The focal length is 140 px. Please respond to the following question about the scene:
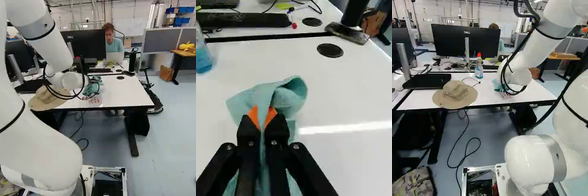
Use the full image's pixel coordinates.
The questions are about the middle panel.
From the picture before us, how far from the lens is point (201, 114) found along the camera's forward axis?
30.3 centimetres

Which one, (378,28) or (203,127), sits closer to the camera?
(203,127)

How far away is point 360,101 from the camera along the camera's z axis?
0.414m

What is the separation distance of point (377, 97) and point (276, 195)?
0.412 m

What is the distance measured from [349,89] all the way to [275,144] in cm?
35.4

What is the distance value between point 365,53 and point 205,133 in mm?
567

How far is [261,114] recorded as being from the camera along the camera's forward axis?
14.3 centimetres

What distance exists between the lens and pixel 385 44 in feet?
7.381

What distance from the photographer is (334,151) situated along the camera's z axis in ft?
1.040

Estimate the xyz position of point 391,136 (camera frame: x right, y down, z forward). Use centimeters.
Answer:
(20.0, 7.9, 36.3)

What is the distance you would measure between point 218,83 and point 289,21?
42.5 centimetres

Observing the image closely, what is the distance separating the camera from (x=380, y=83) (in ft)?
1.542

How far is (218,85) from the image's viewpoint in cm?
36.3

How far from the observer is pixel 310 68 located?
0.468m

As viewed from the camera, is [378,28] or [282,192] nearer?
[282,192]

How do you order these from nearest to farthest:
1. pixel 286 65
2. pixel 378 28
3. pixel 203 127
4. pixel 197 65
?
1. pixel 203 127
2. pixel 197 65
3. pixel 286 65
4. pixel 378 28

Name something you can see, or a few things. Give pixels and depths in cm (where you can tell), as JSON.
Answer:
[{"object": "keyboard", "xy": [244, 19], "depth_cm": 55.9}, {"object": "green towel", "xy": [285, 97]}]

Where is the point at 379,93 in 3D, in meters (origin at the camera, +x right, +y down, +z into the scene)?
(0.222, -0.015, 0.442)
